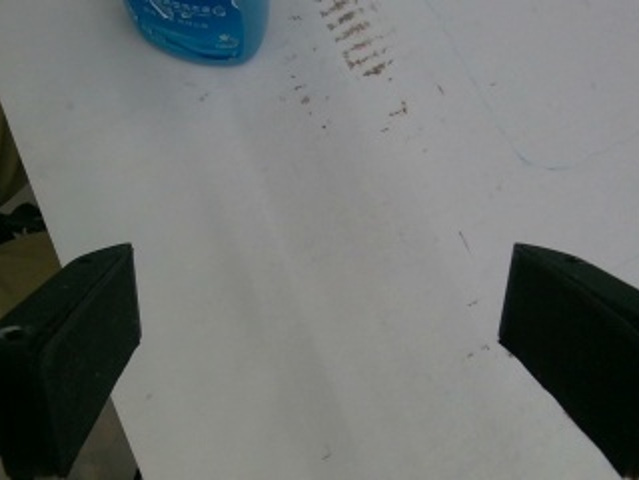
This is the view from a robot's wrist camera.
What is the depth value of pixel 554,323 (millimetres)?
around 86 millimetres
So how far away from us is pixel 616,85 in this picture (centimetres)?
around 33.3 centimetres
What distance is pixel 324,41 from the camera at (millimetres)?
around 307 millimetres
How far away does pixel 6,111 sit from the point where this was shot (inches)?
around 10.5 inches
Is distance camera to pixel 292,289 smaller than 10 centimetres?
no
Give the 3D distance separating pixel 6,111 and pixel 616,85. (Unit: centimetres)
around 42.5 centimetres
